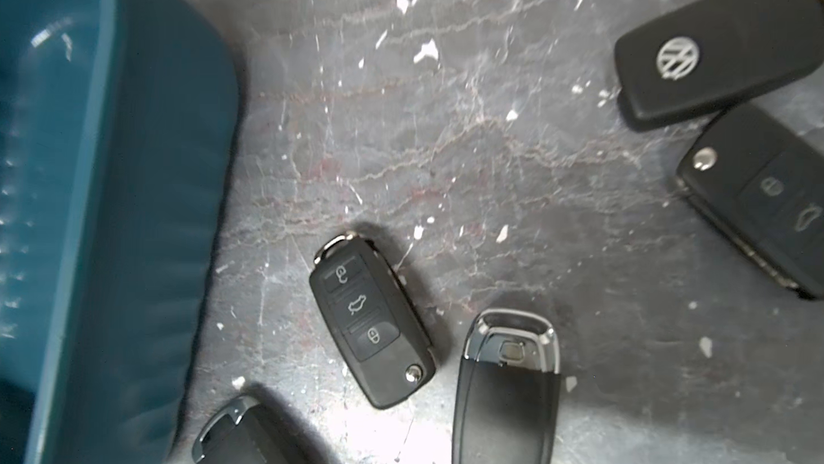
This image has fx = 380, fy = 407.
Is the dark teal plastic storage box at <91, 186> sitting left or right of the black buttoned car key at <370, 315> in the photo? left
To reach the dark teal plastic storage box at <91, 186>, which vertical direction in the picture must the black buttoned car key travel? up
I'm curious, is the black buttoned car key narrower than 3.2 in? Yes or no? Yes.
